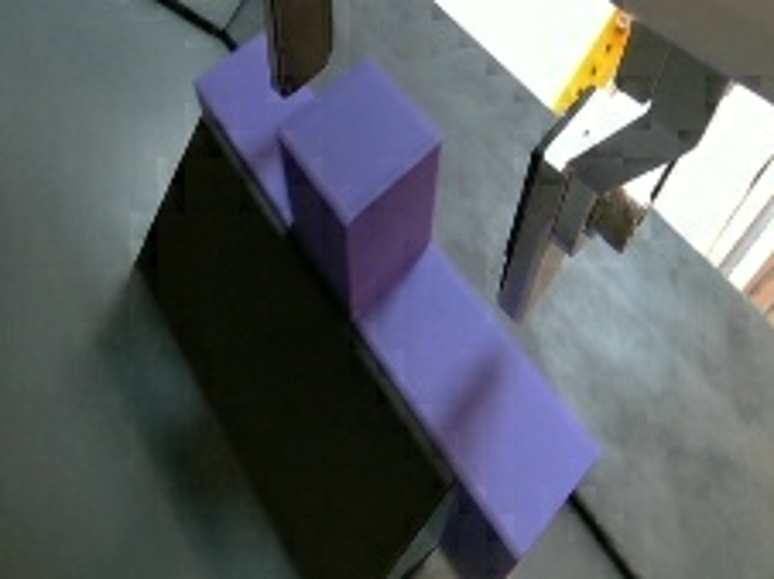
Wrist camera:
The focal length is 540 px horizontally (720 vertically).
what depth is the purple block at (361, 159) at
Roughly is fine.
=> 13cm
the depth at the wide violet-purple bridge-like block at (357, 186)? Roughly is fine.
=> 13cm
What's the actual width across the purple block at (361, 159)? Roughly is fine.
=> 4cm
